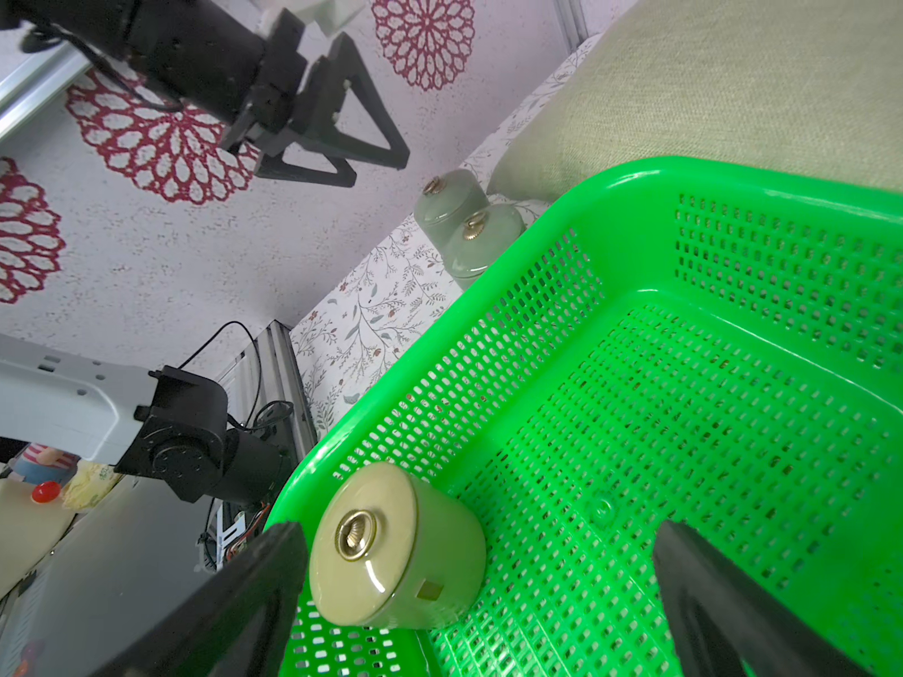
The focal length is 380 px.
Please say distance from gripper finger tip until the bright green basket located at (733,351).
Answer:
About 24.7cm straight-line.
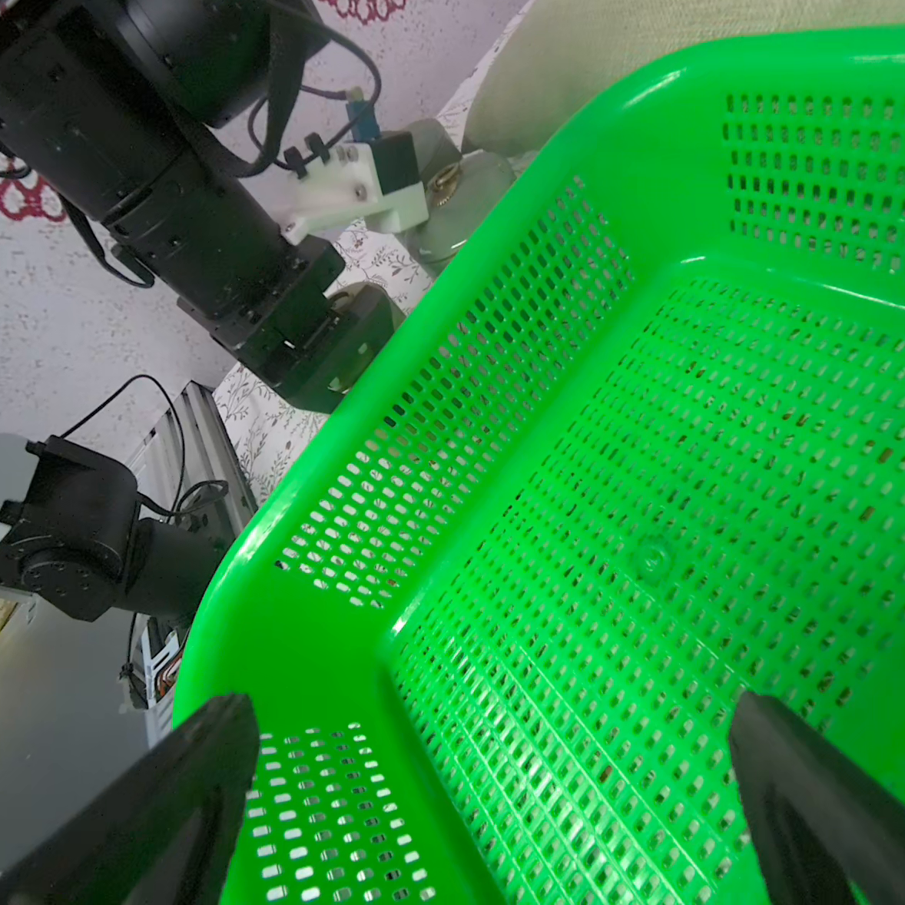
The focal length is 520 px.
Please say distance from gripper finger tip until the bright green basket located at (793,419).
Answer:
About 20.6cm straight-line.
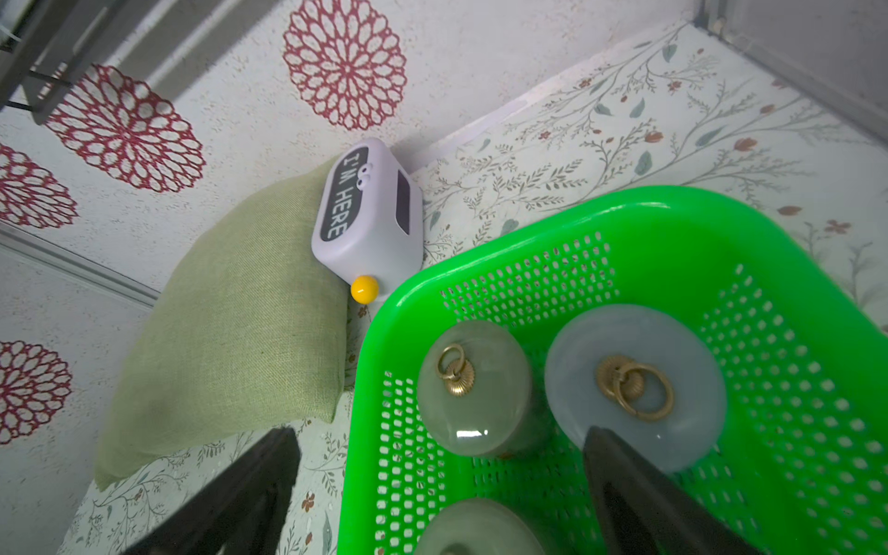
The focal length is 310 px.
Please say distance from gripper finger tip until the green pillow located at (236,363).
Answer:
About 32.2cm straight-line.
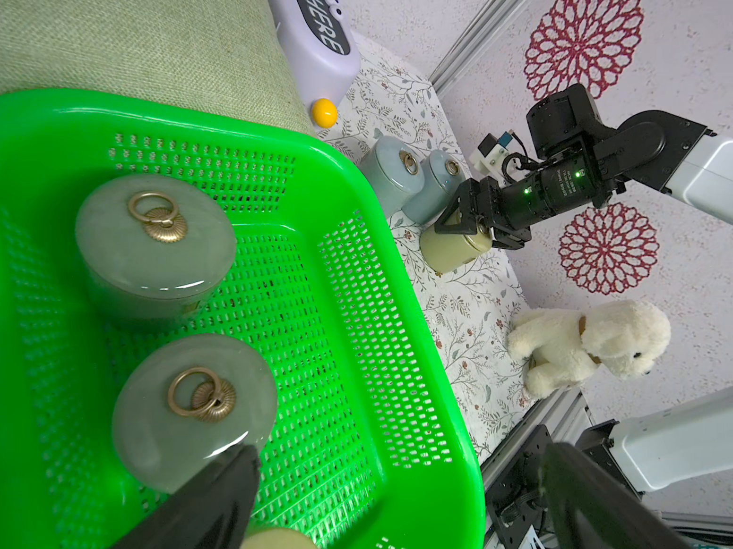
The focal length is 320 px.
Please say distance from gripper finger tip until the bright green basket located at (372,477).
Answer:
About 25.7cm straight-line.
